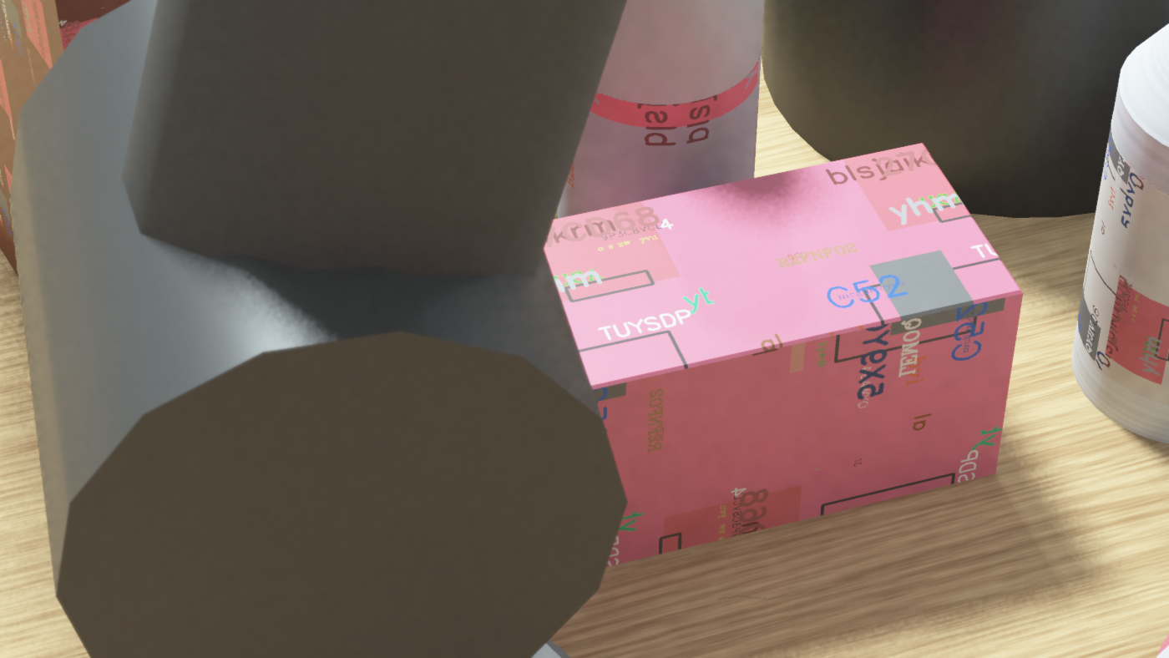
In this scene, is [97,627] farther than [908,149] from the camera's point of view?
No

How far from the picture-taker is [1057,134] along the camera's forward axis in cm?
81.7

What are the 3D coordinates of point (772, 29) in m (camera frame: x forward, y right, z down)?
(0.869, 0.062, -0.099)

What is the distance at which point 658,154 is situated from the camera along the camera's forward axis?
755 mm

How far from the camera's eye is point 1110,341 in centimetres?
75.8

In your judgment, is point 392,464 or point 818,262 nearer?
point 392,464

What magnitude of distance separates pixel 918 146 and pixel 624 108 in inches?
3.37

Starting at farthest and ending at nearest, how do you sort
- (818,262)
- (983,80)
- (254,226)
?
1. (983,80)
2. (818,262)
3. (254,226)

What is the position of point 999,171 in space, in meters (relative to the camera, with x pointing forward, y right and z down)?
(0.829, 0.131, -0.050)

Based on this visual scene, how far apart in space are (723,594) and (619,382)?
7.7cm

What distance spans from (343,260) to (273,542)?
56 millimetres

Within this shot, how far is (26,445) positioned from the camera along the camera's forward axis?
30.12 inches

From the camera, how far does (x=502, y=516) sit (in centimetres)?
49.3

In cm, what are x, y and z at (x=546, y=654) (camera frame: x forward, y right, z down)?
(66.1, -1.0, 8.2)

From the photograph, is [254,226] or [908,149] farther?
[908,149]

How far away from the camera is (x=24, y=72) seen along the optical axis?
0.709 metres

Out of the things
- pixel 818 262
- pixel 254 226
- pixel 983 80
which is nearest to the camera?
pixel 254 226

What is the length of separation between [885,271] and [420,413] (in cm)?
27.0

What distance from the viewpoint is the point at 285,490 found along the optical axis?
475mm

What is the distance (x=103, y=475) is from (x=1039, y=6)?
1.338ft

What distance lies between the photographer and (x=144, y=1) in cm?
53.4

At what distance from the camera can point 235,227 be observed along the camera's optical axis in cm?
46.8

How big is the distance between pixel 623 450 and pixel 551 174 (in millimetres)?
229
